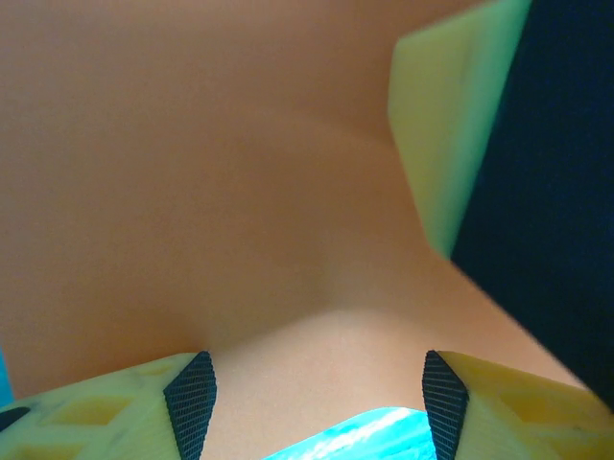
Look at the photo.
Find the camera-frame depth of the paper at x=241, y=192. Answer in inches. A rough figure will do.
The paper at x=241, y=192 sits about 4 inches away.
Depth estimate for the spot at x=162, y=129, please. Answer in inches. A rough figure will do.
It's 3 inches away.
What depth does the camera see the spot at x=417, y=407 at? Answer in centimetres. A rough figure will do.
Looks like 14 centimetres.
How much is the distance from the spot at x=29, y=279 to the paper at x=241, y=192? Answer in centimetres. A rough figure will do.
About 5 centimetres, straight-line.
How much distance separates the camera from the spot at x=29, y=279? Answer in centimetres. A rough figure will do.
It's 7 centimetres away.
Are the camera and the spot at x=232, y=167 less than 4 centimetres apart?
no
